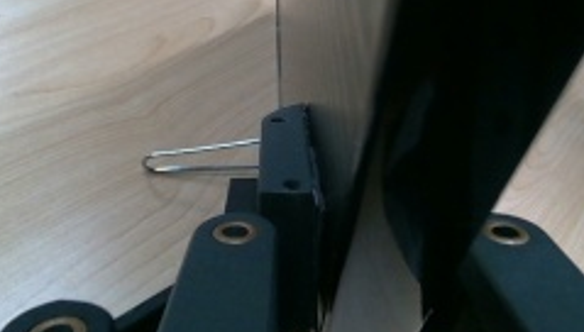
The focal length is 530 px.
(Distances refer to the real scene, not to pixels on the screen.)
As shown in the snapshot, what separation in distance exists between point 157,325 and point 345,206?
3.1cm

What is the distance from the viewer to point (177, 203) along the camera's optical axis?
269mm

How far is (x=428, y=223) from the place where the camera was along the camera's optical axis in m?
0.06

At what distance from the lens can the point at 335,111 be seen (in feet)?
0.23

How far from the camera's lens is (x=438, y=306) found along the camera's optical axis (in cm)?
7.5

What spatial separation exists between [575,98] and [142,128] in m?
0.36

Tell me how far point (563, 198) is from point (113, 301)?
0.988 feet

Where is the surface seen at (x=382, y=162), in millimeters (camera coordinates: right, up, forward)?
(9, 0, 55)

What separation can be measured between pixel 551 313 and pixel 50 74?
28.8 centimetres

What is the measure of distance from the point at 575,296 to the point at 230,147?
247 millimetres

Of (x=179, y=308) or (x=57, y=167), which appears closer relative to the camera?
(x=179, y=308)

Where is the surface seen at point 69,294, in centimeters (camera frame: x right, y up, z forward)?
(-9.5, -5.5, 22.6)

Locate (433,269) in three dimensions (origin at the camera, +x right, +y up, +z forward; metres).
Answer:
(0.018, -0.013, 0.068)

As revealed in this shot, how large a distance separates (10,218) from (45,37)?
0.12 metres

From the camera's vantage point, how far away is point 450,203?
58 mm

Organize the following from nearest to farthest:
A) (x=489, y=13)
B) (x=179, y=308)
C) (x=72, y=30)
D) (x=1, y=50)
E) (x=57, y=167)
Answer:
1. (x=489, y=13)
2. (x=179, y=308)
3. (x=57, y=167)
4. (x=1, y=50)
5. (x=72, y=30)

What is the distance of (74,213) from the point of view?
248 millimetres

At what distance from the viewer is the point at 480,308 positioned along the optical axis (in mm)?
69

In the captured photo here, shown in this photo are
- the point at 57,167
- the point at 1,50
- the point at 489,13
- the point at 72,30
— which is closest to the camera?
the point at 489,13

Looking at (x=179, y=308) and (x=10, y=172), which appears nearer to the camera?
(x=179, y=308)

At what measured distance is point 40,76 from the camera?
0.936 ft

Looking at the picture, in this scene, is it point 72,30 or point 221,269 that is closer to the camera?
point 221,269

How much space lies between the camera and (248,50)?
1.160 feet
